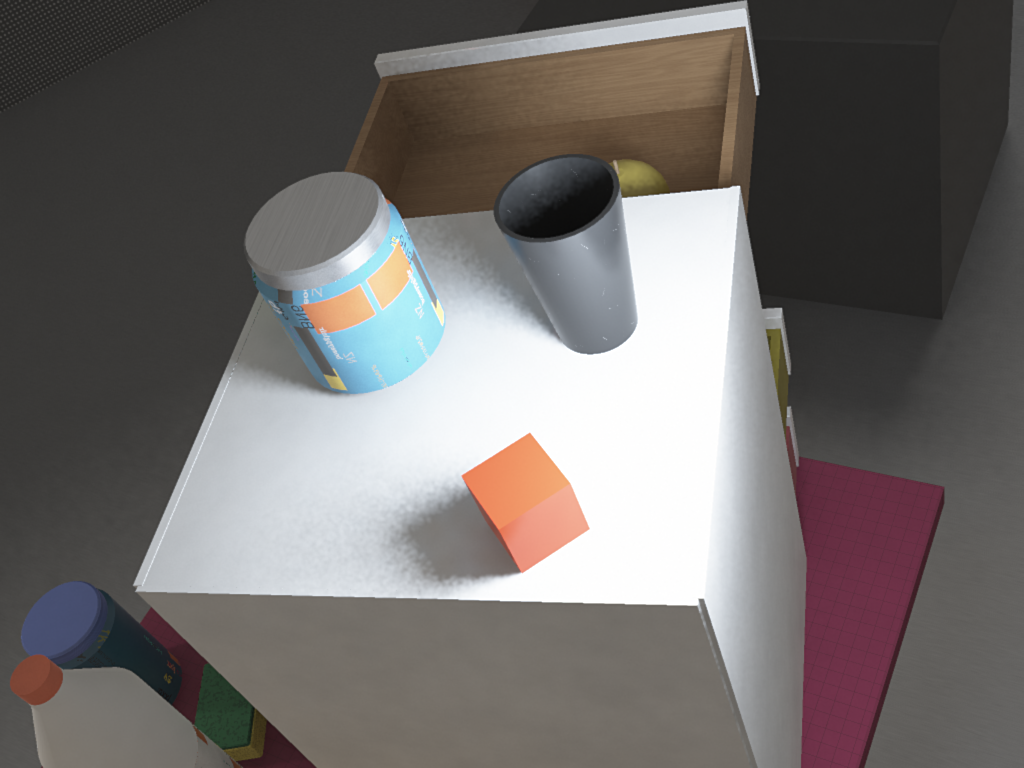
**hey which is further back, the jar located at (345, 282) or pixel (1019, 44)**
Pixel (1019, 44)

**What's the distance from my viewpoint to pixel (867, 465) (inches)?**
80 inches

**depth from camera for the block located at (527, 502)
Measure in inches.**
22 inches

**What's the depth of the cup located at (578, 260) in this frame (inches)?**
23 inches

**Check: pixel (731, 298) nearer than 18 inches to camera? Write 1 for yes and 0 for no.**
0

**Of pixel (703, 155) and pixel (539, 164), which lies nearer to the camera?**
Pixel (539, 164)

